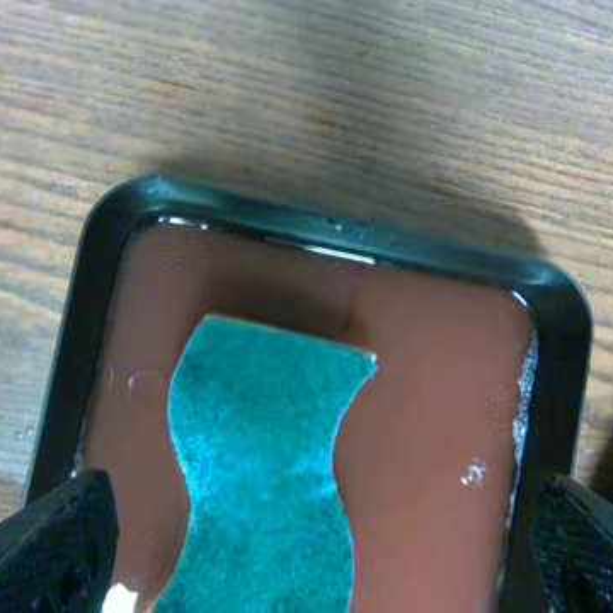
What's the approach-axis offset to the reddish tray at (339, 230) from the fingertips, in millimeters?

About 132 millimeters along the axis.

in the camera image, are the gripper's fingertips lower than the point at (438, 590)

No.

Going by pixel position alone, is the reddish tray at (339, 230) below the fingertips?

No.

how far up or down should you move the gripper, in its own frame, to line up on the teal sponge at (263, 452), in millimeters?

You'd move 62 millimeters down.

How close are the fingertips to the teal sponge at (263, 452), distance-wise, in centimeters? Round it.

About 11 centimeters from the teal sponge at (263, 452).

